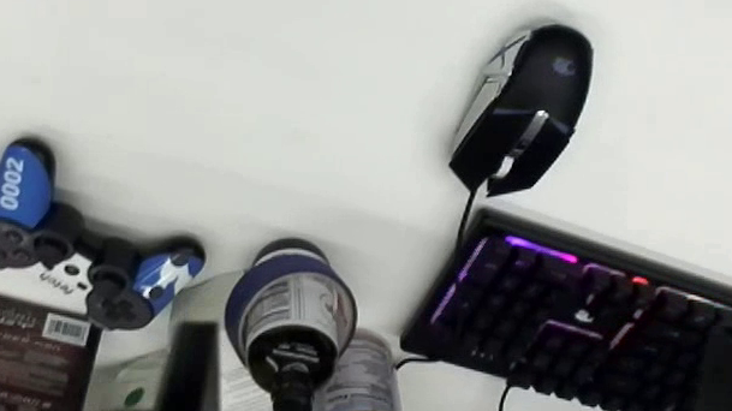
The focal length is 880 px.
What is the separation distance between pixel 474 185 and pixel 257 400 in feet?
0.715

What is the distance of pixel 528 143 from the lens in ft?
1.796

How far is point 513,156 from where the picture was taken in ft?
1.824

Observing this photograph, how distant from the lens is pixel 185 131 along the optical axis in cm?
56.0

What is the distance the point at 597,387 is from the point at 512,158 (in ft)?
0.811

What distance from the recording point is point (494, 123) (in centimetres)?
54.0

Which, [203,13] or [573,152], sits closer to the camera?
[203,13]

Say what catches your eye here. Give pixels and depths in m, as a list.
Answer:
- lit keyboard (589, 317): 0.662 m
- mouse (554, 85): 0.528 m

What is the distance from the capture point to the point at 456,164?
0.566 m

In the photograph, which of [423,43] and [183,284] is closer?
[423,43]

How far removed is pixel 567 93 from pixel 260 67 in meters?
0.183

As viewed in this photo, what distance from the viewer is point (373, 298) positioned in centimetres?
65.3

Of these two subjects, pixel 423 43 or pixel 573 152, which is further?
pixel 573 152

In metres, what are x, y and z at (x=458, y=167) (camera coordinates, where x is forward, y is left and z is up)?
(0.570, -0.058, 0.024)

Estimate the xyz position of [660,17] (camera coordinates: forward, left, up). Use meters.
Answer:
(0.544, -0.173, 0.111)

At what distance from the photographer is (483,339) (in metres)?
0.664

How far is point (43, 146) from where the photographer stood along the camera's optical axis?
556 millimetres

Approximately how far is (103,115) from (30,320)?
0.180m
